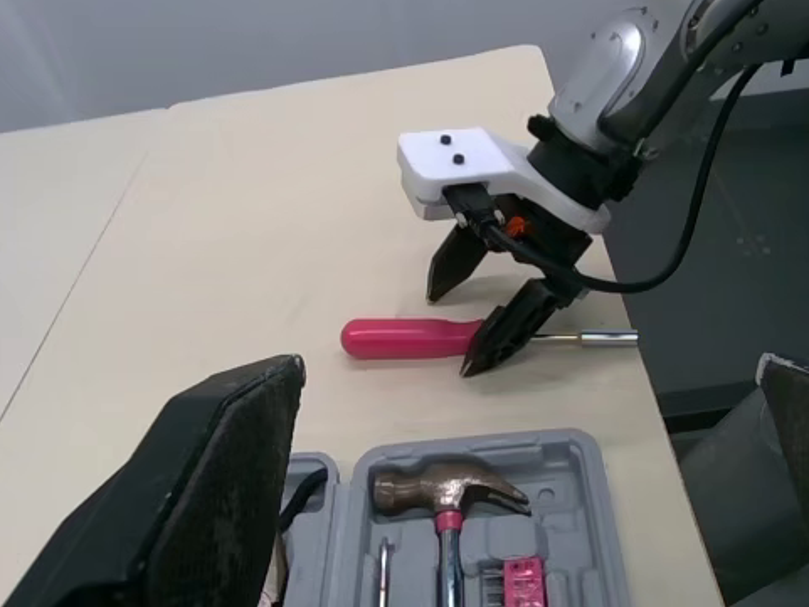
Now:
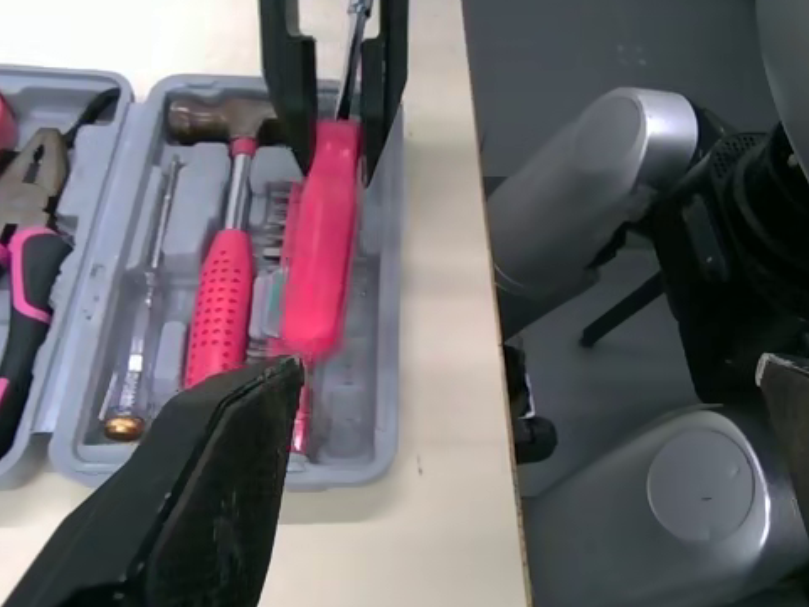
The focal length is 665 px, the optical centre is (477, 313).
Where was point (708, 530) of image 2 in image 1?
out of view
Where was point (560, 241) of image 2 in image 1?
[766, 524]
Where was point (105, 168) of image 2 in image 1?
[321, 565]
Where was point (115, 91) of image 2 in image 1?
[322, 473]
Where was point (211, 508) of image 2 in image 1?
on the gripper
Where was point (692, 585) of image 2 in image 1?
out of view
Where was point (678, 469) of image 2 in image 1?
out of view
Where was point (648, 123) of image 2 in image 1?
out of view
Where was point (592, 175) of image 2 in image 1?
hidden
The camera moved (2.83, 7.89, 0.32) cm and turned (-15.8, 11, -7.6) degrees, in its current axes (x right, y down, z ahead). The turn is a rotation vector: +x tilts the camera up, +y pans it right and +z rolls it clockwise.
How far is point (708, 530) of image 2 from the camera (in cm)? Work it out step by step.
In image 1: out of view, so can't triangulate
Depth ≈ 30.3 cm
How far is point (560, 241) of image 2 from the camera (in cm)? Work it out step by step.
In image 1: (766, 524)
Lens distortion: small
With the camera's turn undone = (766, 524) rotated by (15.8, -11, 7.6) degrees = (598, 352)
Parallax in y = 352 - 241 = 111 px
Pixels from centre = 352 - 313 = 39 px
Depth = (focal length · move down - pixels from centre · move ahead) / parallax = (665 · 7.89 - 39 · 0.32) / 111 = (5246.85 - 12.48) / 111 = 5234.37 / 111 = 47.2 cm
